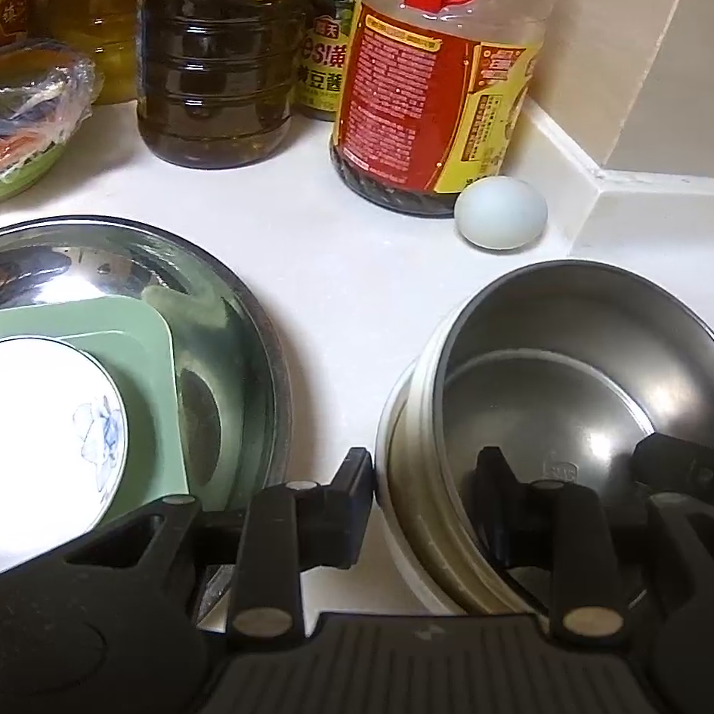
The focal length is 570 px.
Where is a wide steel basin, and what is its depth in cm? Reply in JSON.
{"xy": [66, 255], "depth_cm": 22.2}
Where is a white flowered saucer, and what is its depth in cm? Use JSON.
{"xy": [13, 451], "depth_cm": 17.5}
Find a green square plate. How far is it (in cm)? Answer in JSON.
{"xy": [149, 345], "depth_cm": 21.9}
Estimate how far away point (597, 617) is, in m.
0.061
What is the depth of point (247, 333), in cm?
21.2
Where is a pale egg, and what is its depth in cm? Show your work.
Position in the image: (500, 213)
Edges: (500, 175), (500, 253)
Apparent size = 253 - 175 = 78 px
Physical size ≈ 4.6 cm
Depth = focal length × physical size / apparent size = 570 × 4.6 / 78 = 33.6 cm
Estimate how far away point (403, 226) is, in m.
0.340
